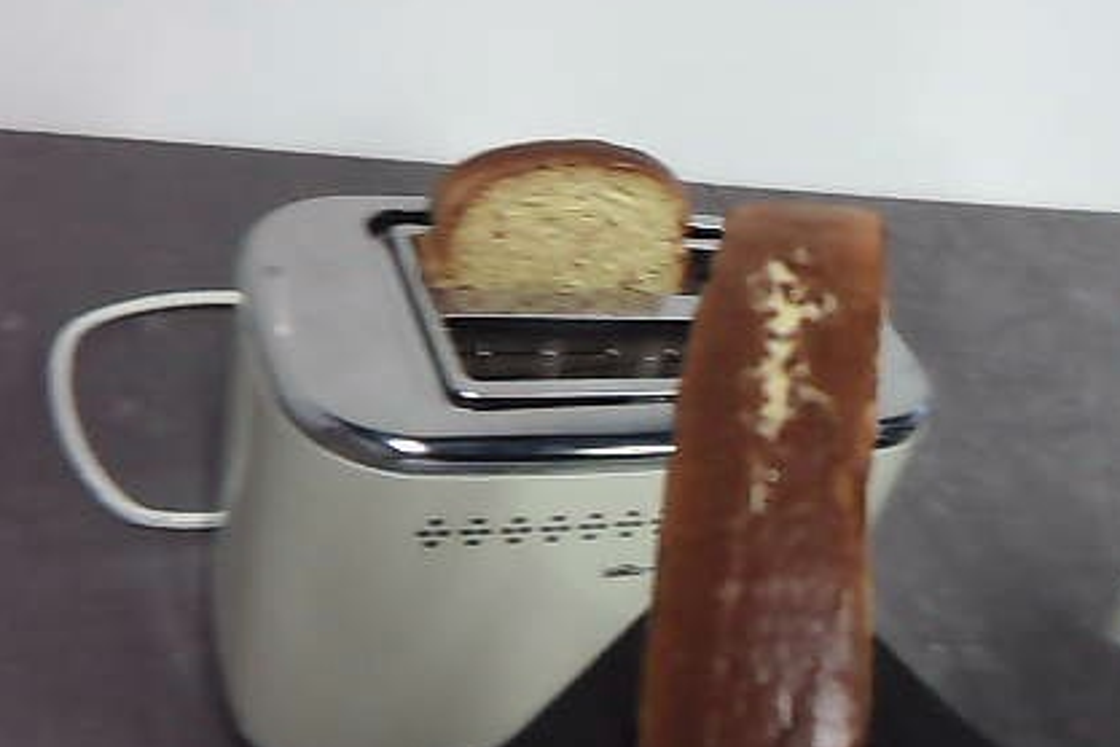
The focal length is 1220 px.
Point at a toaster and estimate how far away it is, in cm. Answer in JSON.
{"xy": [447, 468], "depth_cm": 36.9}
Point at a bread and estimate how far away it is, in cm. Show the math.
Position in the image: (764, 608)
Opposite edges: (653, 607), (870, 617)
Apparent size = √((870 − 653)² + (617 − 607)²) = 217 px
Physical size ≈ 1.6 cm
Distance from the camera = focal length × physical size / apparent size = 1220 × 1.6 / 217 = 9.0 cm
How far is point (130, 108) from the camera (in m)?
0.778
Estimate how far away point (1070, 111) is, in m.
1.085
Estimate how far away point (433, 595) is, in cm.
40.0
